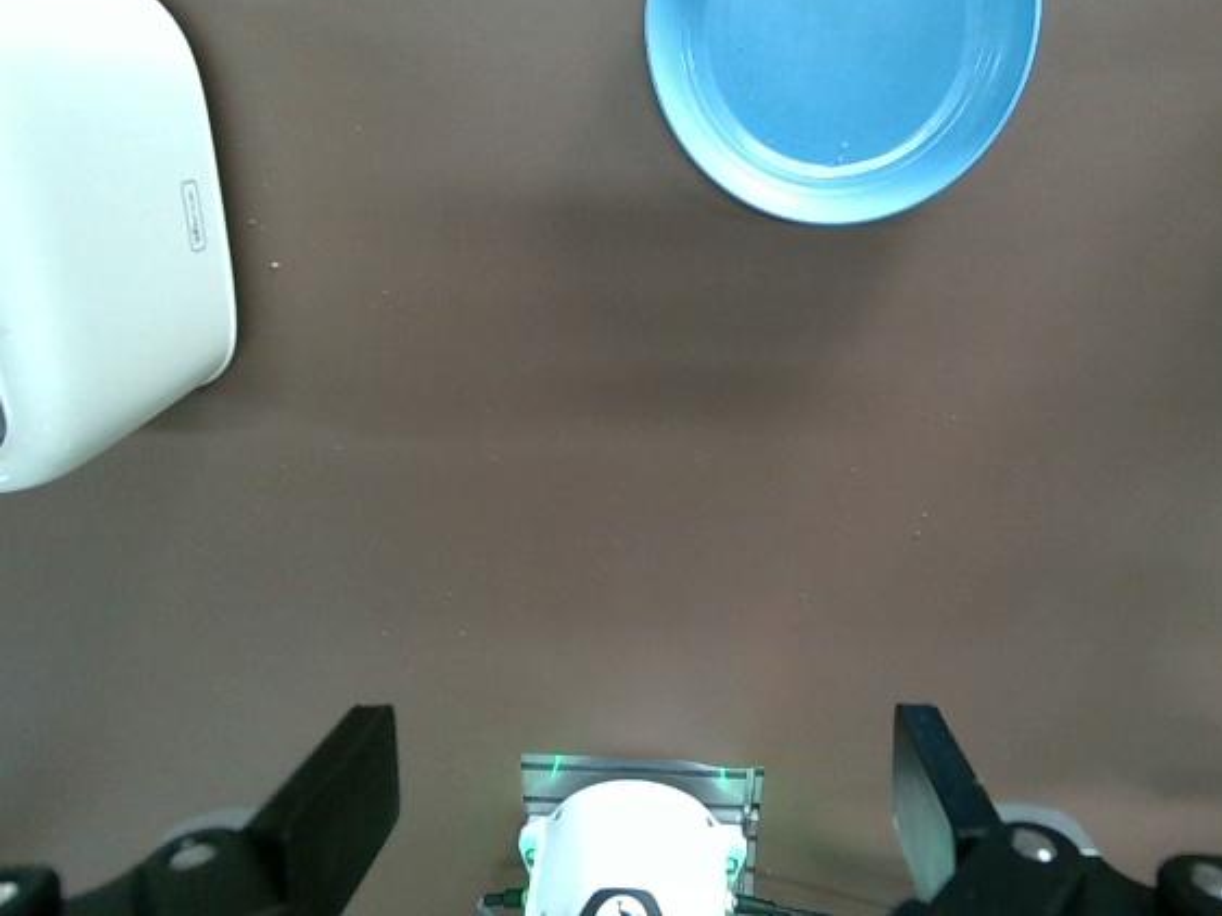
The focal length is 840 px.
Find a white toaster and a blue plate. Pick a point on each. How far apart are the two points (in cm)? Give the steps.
White toaster: pixel (118, 298), depth: about 39.3 cm
Blue plate: pixel (841, 24), depth: about 43.8 cm
Offset in the image plane: about 37.8 cm
Depth offset = 43.8 - 39.3 = 4.5 cm
Total distance = sqrt(offset in the image plane^2 + depth offset^2) = sqrt(37.8^2 + 4.5^2) = 38.1 cm
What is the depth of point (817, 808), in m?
0.692
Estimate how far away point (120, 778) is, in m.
0.687
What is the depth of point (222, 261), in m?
0.475
